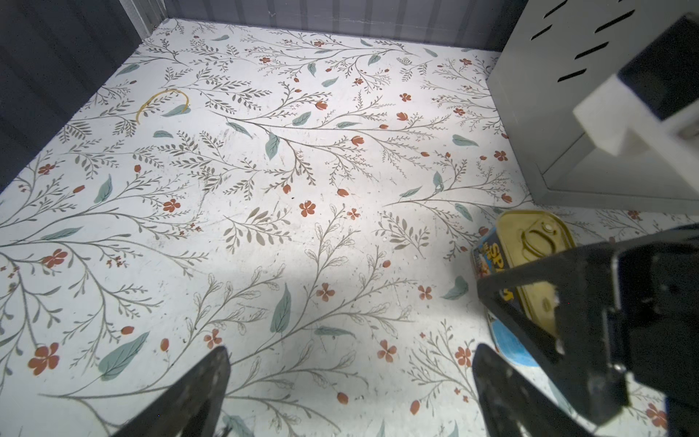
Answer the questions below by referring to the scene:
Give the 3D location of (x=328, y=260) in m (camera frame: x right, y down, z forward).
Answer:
(-0.018, 0.035, 0.215)

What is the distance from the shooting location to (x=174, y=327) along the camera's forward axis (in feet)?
0.60

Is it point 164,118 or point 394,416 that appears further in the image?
point 164,118

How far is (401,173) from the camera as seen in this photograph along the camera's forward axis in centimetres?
27.1

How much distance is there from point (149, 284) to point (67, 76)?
0.33 metres

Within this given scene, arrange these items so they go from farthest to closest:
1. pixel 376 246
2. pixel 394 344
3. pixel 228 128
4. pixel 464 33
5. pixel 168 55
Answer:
pixel 464 33
pixel 168 55
pixel 228 128
pixel 376 246
pixel 394 344

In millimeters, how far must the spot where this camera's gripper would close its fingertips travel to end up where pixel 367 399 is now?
99

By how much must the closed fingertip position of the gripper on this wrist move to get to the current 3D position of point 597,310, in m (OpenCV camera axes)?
(0.097, -0.018, 0.001)

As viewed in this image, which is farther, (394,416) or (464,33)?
(464,33)

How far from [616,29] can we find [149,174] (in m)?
0.42

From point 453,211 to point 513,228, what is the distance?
68mm

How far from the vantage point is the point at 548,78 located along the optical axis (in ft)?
0.83

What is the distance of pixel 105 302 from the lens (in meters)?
0.19

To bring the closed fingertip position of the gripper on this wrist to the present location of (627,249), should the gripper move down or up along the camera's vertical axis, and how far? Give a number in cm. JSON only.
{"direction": "up", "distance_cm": 4.0}

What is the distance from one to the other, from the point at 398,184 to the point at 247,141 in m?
0.18

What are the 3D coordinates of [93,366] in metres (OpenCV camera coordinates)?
(-0.176, 0.095, 0.168)

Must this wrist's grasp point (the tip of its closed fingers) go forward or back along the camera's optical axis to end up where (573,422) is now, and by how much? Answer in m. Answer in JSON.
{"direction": "back", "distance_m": 0.032}

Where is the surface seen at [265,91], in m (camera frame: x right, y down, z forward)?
(-0.113, -0.158, 0.327)

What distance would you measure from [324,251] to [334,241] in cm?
1.3

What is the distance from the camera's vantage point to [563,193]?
0.24 m

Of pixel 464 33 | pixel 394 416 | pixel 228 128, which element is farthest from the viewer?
pixel 464 33

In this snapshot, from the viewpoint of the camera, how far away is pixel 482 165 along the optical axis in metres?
0.28

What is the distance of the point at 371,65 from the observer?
1.221 feet

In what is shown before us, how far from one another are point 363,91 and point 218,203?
0.766 feet

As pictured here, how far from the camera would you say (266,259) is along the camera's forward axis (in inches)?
8.37

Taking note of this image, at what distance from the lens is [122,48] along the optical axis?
39.7cm

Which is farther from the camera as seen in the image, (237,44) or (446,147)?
(237,44)
